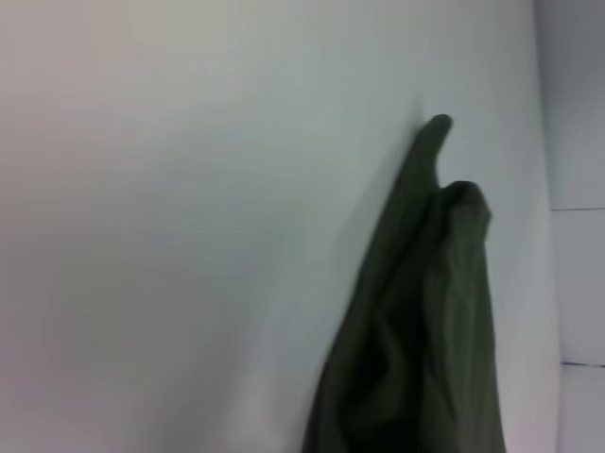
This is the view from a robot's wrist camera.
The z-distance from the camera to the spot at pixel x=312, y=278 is 7 inches.
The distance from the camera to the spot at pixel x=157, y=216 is 5 inches.
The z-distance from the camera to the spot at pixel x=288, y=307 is 7 inches.
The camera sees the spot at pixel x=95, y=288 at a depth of 4 inches.
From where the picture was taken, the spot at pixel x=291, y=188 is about 7 inches away.
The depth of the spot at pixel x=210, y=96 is 5 inches.
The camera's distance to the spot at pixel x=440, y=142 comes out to 12 inches.
